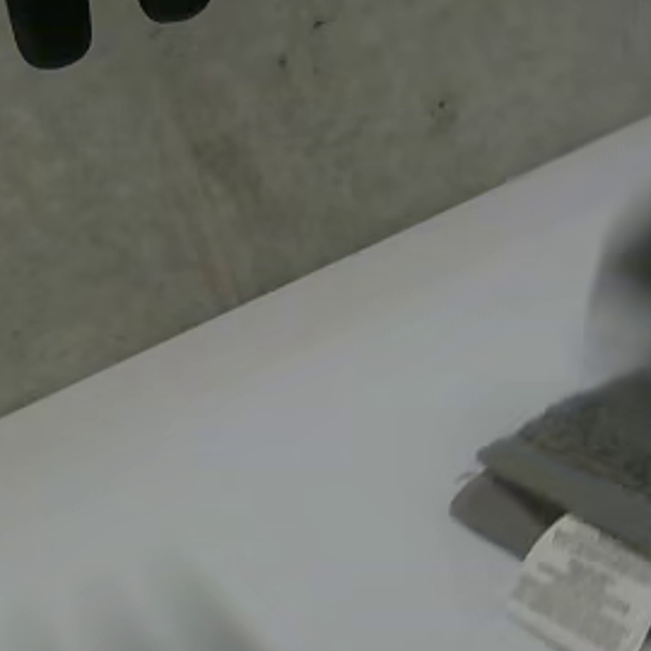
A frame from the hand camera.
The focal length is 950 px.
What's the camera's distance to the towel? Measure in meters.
~0.293 m
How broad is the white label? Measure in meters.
~0.041 m
